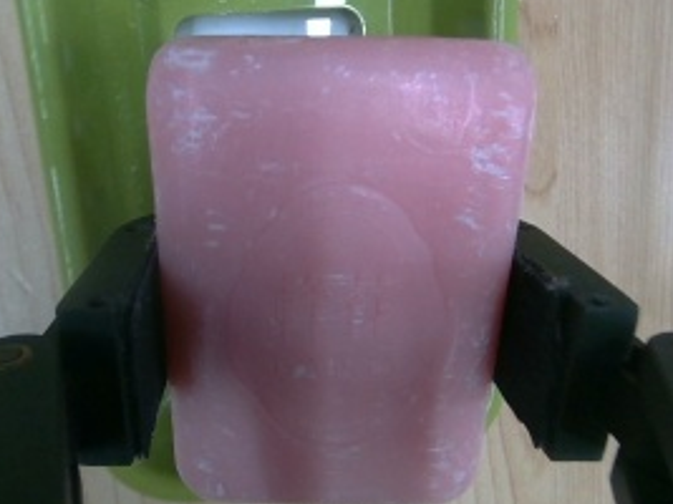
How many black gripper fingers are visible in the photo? Two gripper fingers.
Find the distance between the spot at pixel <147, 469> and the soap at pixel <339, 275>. 6.9 centimetres
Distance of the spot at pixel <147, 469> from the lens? 10.9 centimetres
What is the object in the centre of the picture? It is a pink block with rounded corners that appears to be a bar of soap.
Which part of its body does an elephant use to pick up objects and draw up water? An elephant uses its trunk to pick up objects and draw up water.
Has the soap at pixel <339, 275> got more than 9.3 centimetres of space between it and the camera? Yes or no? no
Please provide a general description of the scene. A pink, rounded rectangular block resembling a bar of soap is held between two black gripper fingers. Beneath it is a green container resting on a surface with a light wood grain. A pale, shiny object is partly visible behind the top edge of the block.
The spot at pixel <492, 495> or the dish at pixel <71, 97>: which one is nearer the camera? the dish at pixel <71, 97>
